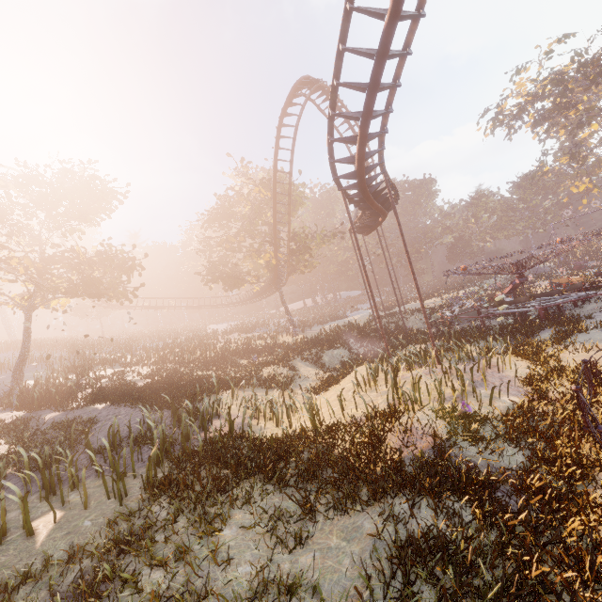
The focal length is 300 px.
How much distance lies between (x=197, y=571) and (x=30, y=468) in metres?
7.80

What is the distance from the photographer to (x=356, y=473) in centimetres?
668

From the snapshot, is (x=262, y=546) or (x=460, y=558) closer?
(x=460, y=558)

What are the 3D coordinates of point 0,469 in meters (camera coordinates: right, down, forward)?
(-8.78, 4.93, 8.80)

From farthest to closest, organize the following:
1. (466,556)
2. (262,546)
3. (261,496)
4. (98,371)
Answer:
(98,371) > (261,496) > (262,546) > (466,556)

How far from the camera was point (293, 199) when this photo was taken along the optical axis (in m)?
33.8

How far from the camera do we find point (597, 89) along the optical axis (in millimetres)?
51156

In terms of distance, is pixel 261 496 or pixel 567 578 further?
pixel 261 496

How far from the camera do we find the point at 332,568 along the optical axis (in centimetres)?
470

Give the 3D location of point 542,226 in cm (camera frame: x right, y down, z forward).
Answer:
(5240, -1624, 6538)

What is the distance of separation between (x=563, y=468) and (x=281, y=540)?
5899 millimetres

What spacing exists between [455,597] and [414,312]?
2829 cm

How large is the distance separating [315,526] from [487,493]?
3332 mm

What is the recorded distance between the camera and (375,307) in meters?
14.8

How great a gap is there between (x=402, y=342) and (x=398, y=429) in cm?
1469

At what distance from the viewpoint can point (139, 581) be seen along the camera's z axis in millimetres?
4406

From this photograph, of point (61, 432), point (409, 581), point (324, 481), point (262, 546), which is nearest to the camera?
point (409, 581)

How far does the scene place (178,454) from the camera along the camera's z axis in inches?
330

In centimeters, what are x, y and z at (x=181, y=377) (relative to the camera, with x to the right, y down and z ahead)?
(-801, 512, 2011)

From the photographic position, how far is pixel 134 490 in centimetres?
725

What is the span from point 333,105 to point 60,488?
13722 millimetres

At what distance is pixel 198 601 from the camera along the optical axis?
4.13 meters

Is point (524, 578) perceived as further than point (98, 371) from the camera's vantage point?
No
